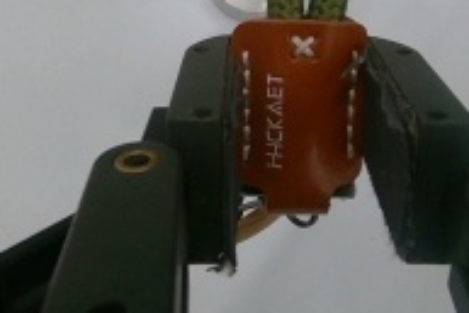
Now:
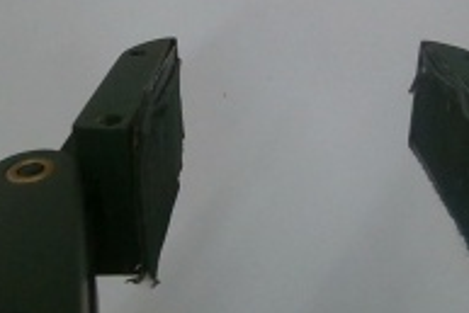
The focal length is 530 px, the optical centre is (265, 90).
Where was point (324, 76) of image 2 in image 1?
hidden
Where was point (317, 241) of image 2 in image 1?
out of view
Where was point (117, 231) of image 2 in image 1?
on the gripper
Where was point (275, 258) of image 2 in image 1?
out of view
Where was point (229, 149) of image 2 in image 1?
[375, 274]
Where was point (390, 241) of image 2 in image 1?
out of view
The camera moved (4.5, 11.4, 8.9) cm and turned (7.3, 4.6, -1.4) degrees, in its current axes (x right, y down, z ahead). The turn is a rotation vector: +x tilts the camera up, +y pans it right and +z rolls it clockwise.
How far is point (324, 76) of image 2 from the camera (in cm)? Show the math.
Match in image 1: hidden, so can't triangulate
Estimated depth ≈ 19.7 cm
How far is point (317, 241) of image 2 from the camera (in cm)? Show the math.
Match in image 1: out of view, so can't triangulate
Estimated depth ≈ 17.3 cm
